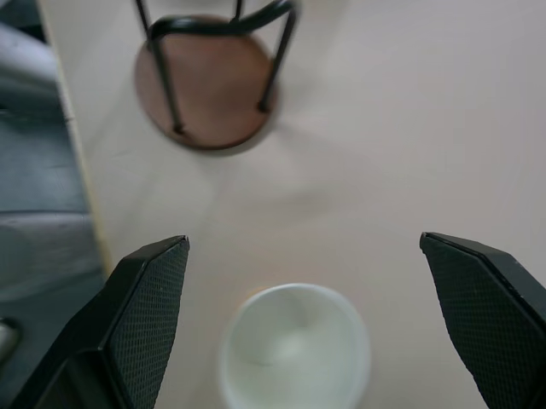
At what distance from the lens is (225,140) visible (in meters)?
0.25

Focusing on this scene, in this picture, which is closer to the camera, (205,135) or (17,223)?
(205,135)

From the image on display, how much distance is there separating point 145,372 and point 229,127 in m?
0.21

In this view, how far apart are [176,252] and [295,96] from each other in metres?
0.21

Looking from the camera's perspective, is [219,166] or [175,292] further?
[219,166]

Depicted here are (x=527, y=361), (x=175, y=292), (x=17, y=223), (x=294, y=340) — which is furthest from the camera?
(x=17, y=223)

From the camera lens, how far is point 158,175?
0.25 meters

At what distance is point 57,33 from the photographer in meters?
0.25

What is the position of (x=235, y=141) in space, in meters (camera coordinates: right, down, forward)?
(-0.025, -0.049, 0.255)

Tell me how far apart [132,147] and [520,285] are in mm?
242

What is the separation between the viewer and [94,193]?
0.785 feet

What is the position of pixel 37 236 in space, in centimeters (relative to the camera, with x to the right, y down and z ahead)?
(-24.3, 3.2, 35.3)

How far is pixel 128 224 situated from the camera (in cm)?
24.1

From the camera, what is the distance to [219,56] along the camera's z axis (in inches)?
10.20

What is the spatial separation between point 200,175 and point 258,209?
5.0 cm

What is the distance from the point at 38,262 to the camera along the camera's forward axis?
357mm

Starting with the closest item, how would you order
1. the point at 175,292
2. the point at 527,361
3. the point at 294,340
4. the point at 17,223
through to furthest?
the point at 527,361, the point at 175,292, the point at 294,340, the point at 17,223

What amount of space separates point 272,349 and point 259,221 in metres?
0.09

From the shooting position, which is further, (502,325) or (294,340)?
(294,340)

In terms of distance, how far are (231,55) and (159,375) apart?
0.792ft

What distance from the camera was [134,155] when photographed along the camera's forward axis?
9.71 inches

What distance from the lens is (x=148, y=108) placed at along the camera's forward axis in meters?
0.25

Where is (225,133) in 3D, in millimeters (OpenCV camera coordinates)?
(-32, -55, 255)
